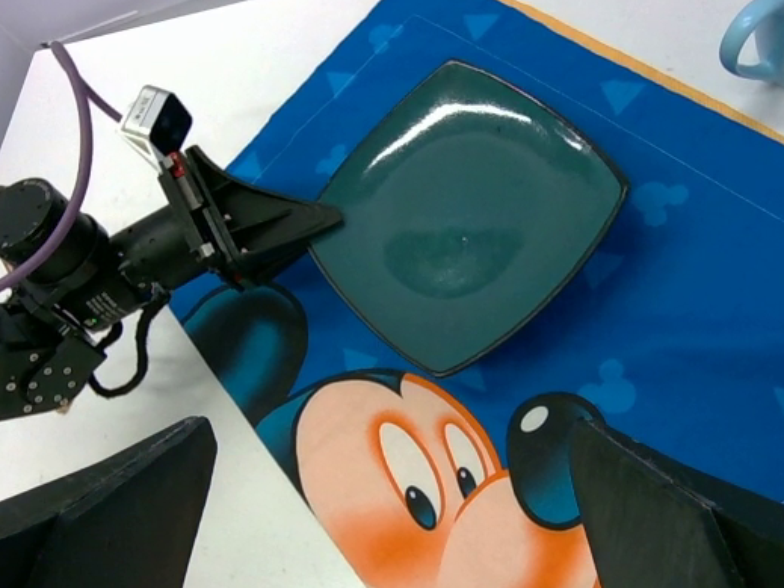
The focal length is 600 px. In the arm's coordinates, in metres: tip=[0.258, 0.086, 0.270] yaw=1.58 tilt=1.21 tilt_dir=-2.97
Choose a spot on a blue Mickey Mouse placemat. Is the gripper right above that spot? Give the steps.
Blue Mickey Mouse placemat: pixel (716, 324)
Spot straight below the gripper: (558, 497)
Error right in the image ≈ 0.107 m
Error up in the image ≈ 0.103 m
Image right, in the arm's axes = (cos(yaw), sin(yaw)) = (cos(1.58), sin(1.58)) = (-0.009, 1.000)
Image up, in the arm's axes = (-sin(yaw), cos(yaw)) = (-1.000, -0.009)
Move = error right · image right + error up · image up = 0.107 · (-0.009, 1.000) + 0.103 · (-1.000, -0.009) = (-0.104, 0.106) m
New position = tip + move = (0.258, 0.086) + (-0.104, 0.106) = (0.154, 0.192) m
Length of the move = √((-0.104)² + 0.106²) = 0.148 m
Lined up (within 0.02 m)? 0.148 ≥ 0.02, so no
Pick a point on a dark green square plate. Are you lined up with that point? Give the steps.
Dark green square plate: pixel (475, 201)
Spot straight below the gripper: (558, 497)
Error right in the image ≈ -0.030 m
Error up in the image ≈ 0.193 m
Image right, in the arm's axes = (cos(yaw), sin(yaw)) = (cos(1.58), sin(1.58)) = (-0.009, 1.000)
Image up, in the arm's axes = (-sin(yaw), cos(yaw)) = (-1.000, -0.009)
Move = error right · image right + error up · image up = -0.030 · (-0.009, 1.000) + 0.193 · (-1.000, -0.009) = (-0.193, -0.032) m
New position = tip + move = (0.258, 0.086) + (-0.193, -0.032) = (0.065, 0.054) m
Length of the move = √((-0.193)² + (-0.032)²) = 0.196 m
Lined up (within 0.02 m)? 0.196 ≥ 0.02, so no
